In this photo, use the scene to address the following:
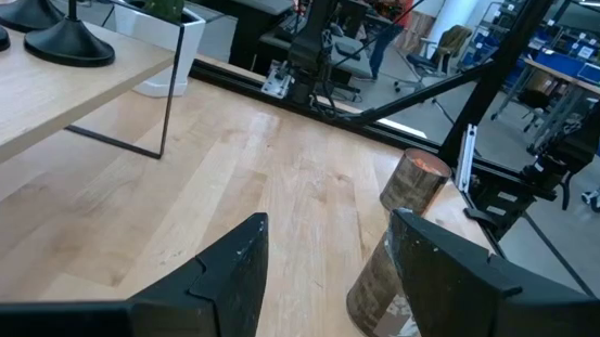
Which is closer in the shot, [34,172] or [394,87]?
[34,172]

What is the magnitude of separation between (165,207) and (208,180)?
0.268ft

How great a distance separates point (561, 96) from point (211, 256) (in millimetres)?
6032

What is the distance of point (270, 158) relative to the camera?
1.860 ft

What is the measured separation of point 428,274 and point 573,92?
5.744 metres

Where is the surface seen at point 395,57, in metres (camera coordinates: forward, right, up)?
(5.192, 1.411, 1.642)

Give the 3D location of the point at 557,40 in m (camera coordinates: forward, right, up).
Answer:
(4.534, 3.328, 1.659)

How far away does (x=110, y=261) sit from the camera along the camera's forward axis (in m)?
0.313

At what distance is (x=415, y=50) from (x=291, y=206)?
529.1 centimetres

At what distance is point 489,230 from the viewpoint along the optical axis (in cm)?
62.7

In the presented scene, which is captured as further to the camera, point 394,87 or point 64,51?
point 394,87

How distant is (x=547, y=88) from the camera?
4904 millimetres

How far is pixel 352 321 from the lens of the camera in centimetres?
34.7

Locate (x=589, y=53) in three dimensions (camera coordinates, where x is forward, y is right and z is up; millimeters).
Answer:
(4396, 3626, 1442)

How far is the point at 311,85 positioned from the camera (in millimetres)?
766

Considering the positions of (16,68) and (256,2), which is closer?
(16,68)

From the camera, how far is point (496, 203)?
33.56 inches

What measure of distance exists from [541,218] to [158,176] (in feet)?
11.656

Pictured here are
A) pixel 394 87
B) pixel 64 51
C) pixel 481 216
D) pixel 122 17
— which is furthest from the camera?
pixel 394 87

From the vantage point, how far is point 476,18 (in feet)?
15.719

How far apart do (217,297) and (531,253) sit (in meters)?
3.060

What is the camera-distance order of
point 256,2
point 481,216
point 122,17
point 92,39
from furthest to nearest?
point 256,2, point 481,216, point 122,17, point 92,39

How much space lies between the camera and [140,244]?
341 mm
